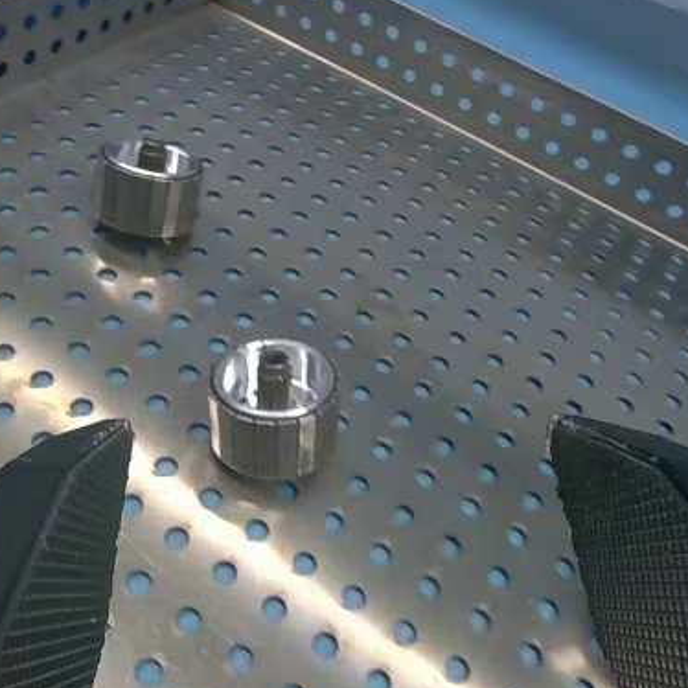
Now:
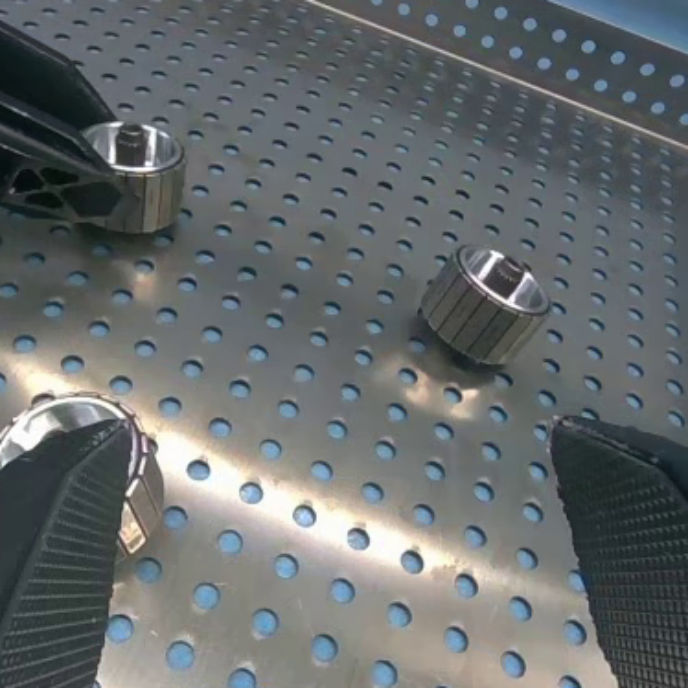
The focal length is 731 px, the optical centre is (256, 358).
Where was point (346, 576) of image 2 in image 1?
out of view
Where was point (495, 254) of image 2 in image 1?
out of view
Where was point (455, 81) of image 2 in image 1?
[662, 274]
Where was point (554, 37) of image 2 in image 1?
out of view
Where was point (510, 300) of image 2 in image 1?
out of view
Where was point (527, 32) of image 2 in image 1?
out of view
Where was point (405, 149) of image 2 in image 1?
[598, 360]
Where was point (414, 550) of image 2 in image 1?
out of view
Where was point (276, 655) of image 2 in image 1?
out of view
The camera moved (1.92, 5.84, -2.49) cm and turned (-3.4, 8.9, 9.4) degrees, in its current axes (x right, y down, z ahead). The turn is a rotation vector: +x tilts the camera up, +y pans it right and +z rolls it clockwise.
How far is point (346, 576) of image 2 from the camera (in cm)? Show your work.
Same point in image 1: out of view, so can't triangulate
Depth by eye ≈ 19.2 cm
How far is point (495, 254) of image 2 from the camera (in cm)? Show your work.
Same point in image 1: out of view, so can't triangulate
Depth by eye ≈ 25.2 cm
